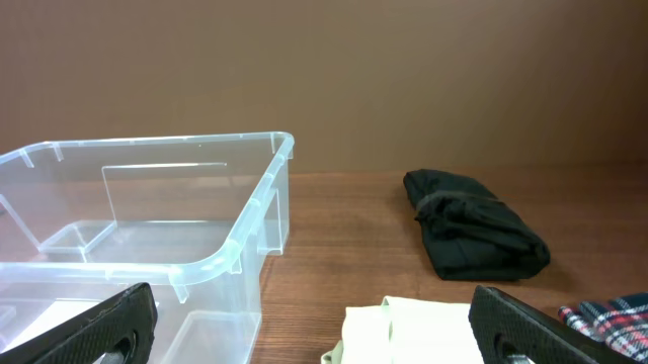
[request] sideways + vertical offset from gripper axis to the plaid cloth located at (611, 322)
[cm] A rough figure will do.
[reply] 23 cm right, then 14 cm down
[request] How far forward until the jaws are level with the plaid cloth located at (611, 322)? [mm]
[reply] 116 mm
